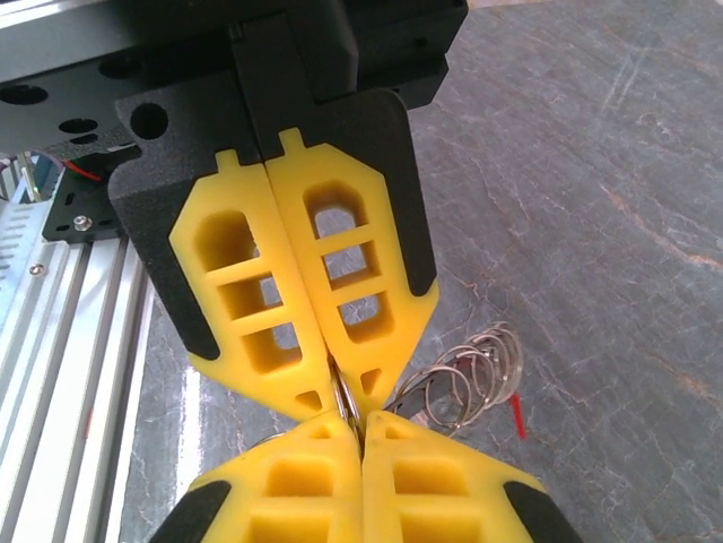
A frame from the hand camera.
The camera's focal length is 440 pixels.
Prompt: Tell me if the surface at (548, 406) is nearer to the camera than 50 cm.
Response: Yes.

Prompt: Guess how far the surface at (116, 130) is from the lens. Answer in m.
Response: About 0.093 m.

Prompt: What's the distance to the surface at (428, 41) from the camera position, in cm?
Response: About 10.8 cm.

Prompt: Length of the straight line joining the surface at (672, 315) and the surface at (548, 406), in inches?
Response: About 4.9 in.

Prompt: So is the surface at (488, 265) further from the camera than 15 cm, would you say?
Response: Yes.

